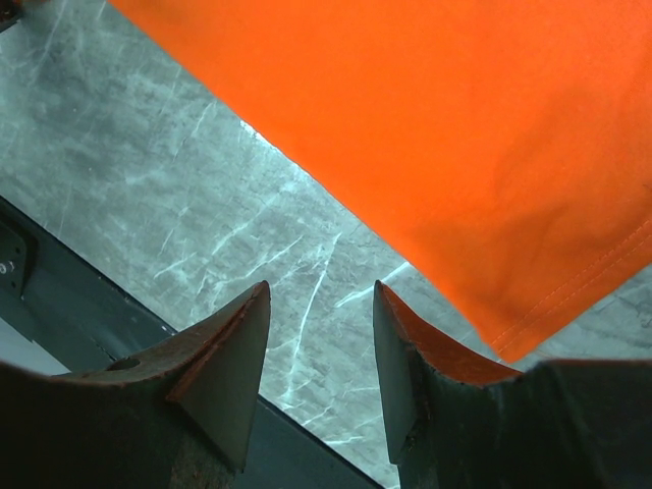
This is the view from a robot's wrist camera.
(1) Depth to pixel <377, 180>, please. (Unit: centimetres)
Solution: 22.4 centimetres.
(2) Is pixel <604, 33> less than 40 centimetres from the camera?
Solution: Yes.
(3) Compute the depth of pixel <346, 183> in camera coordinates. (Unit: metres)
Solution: 0.232 metres.
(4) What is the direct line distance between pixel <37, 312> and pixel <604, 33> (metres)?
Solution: 0.478 metres.
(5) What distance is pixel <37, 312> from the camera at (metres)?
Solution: 0.379 metres.
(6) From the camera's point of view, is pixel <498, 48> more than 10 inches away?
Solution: No.
